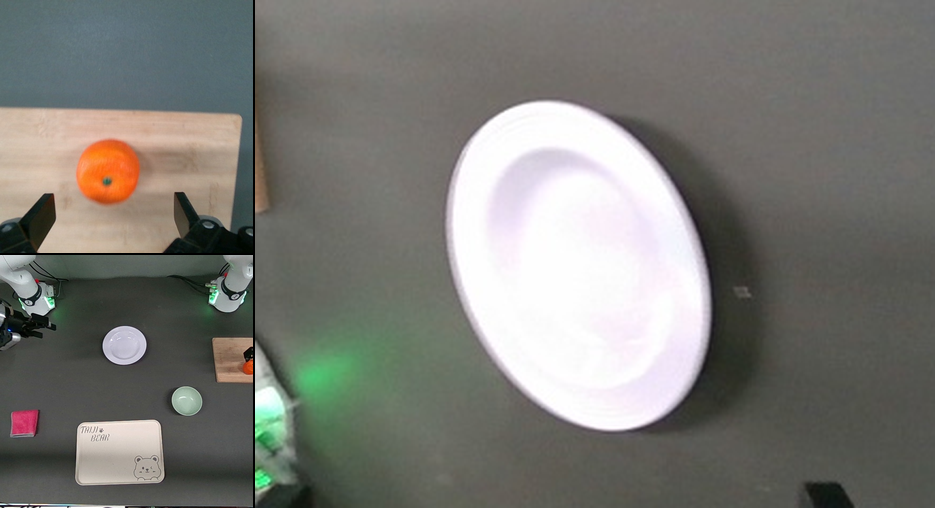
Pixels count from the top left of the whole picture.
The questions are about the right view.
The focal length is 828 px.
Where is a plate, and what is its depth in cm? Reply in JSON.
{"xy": [578, 266], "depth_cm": 55.4}
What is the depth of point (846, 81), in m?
0.409
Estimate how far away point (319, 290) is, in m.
0.810
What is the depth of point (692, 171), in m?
0.484
